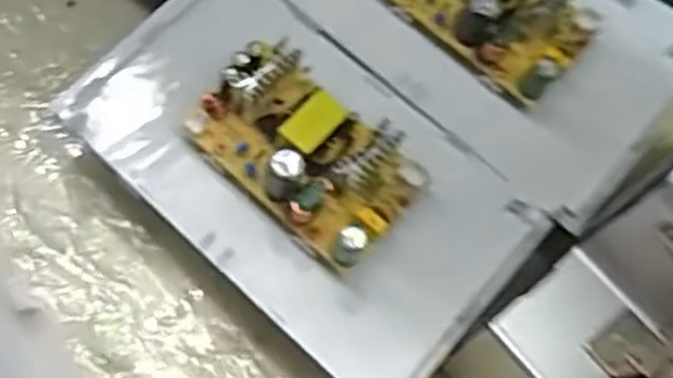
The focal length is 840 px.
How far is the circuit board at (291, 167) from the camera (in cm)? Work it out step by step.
Edge pixels: (222, 68), (400, 217)
Physical span ≈ 10.1 cm
Span in pixels = √((400 − 222)² + (217 − 68)²) = 232 px
Depth = focal length × physical span / span in pixels = 840 × 10.1 / 232 = 36.6 cm
